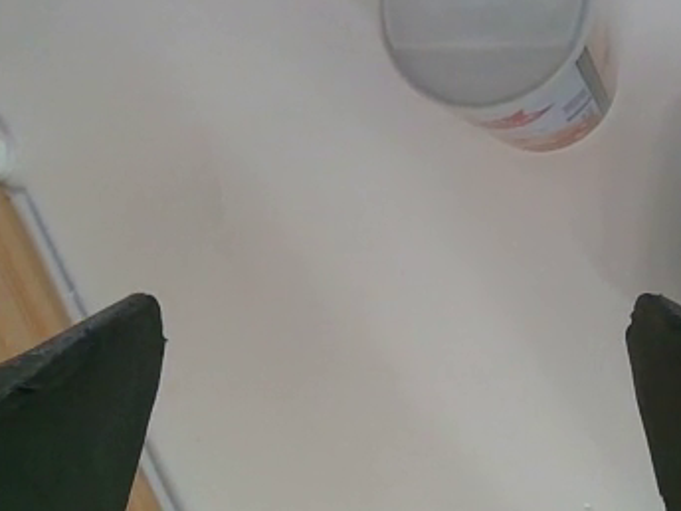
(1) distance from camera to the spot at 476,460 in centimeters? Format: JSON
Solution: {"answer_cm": 34.9}
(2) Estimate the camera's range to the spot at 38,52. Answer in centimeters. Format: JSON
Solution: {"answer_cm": 44.8}
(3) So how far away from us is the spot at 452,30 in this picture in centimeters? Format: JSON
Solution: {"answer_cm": 22.8}
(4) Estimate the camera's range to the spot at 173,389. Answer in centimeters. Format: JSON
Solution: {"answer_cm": 41.3}
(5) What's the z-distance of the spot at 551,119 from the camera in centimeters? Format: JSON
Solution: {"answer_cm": 26.2}
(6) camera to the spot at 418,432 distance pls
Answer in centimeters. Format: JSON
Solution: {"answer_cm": 36.0}
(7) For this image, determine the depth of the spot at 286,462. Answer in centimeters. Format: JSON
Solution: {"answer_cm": 38.8}
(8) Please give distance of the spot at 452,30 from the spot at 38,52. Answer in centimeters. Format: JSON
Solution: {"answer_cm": 30.5}
